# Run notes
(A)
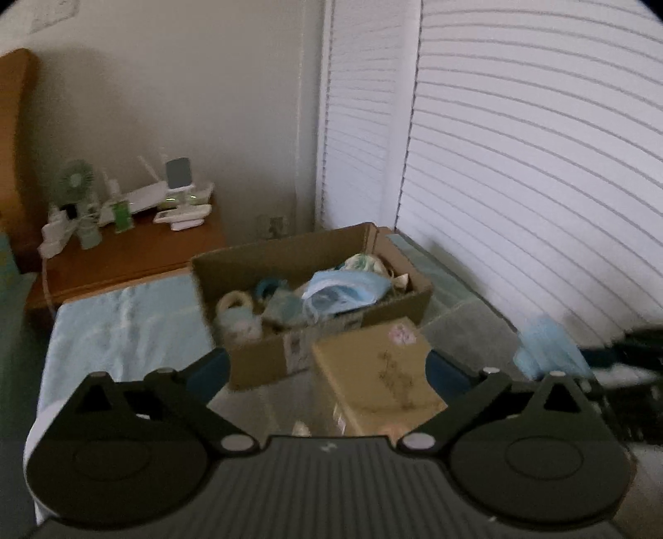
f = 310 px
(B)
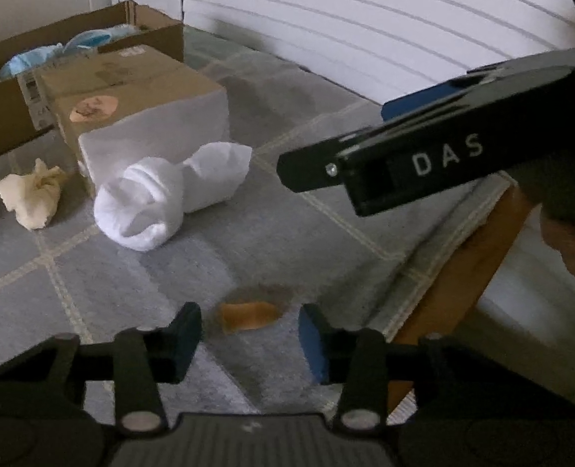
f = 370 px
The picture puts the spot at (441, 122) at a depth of four inches.
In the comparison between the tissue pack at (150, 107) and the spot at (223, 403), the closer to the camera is the spot at (223, 403).
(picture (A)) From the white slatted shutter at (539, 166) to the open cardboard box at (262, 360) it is fourteen inches.
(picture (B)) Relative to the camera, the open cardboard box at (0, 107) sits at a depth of nine inches.
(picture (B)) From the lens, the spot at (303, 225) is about nine inches away.
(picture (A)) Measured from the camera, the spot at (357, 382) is eight inches away.
